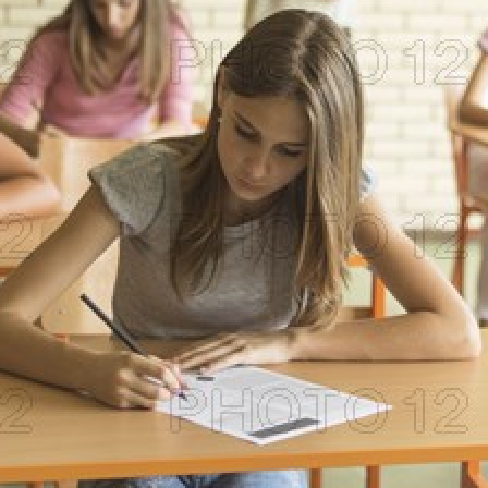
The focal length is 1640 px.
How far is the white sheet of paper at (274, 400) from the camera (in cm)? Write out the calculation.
Endpoints: (158, 406), (389, 409)
Real span ≈ 30.5 cm
Span in the image = √((389 - 158)² + (409 - 406)²) = 231 px
Depth = focal length · real span / span in the image = 1640 · 30.5 / 231 = 216.5 cm
